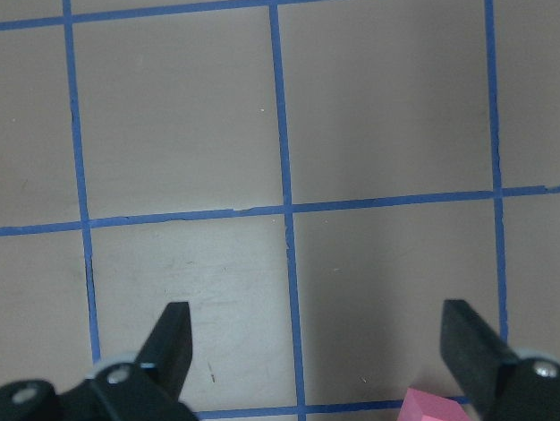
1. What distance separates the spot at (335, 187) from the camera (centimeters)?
It's about 47.7 centimeters away.
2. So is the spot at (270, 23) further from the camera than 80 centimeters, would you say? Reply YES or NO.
NO
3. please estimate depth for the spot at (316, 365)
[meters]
It's about 0.487 meters away.
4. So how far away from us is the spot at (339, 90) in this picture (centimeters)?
It's about 47.2 centimeters away.
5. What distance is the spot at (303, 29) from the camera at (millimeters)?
I'd estimate 470 millimeters.
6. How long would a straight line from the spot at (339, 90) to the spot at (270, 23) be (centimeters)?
It's about 10.8 centimeters.
